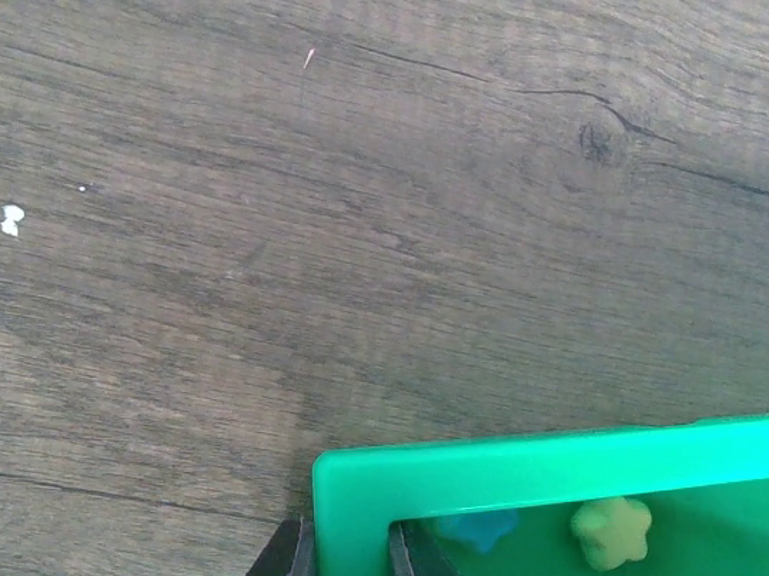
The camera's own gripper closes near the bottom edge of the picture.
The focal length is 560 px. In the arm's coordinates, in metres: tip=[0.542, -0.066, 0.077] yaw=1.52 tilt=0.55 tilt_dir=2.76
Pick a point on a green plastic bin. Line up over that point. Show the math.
Green plastic bin: pixel (716, 481)
Where the gripper would land: (353, 550)
Error right in the image ≈ 0.056 m
Error up in the image ≈ 0.012 m
Image right, in the arm's axes = (cos(yaw), sin(yaw)) = (cos(1.52), sin(1.52)) = (0.051, 0.999)
Image up, in the arm's axes = (-sin(yaw), cos(yaw)) = (-0.999, 0.051)
Move = error right × image right + error up × image up = 0.056 × (0.051, 0.999) + 0.012 × (-0.999, 0.051) = (-0.009, 0.057) m
Goal = tip + move = (0.542, -0.066) + (-0.009, 0.057) = (0.533, -0.009) m
Length of the move = √((-0.009)² + 0.057²) = 0.058 m
Already lined up (within 0.02 m)? 0.058 ≥ 0.02, so no
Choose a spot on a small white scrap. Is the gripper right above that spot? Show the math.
Small white scrap: pixel (16, 214)
Where the gripper would land: (353, 550)
Error right in the image ≈ -0.079 m
Error up in the image ≈ 0.075 m
Image right, in the arm's axes = (cos(yaw), sin(yaw)) = (cos(1.52), sin(1.52)) = (0.051, 0.999)
Image up, in the arm's axes = (-sin(yaw), cos(yaw)) = (-0.999, 0.051)
Move = error right × image right + error up × image up = -0.079 × (0.051, 0.999) + 0.075 × (-0.999, 0.051) = (-0.079, -0.075) m
Goal = tip + move = (0.542, -0.066) + (-0.079, -0.075) = (0.463, -0.141) m
Length of the move = √((-0.079)² + (-0.075)²) = 0.109 m
Lined up (within 0.02 m)? 0.109 ≥ 0.02, so no
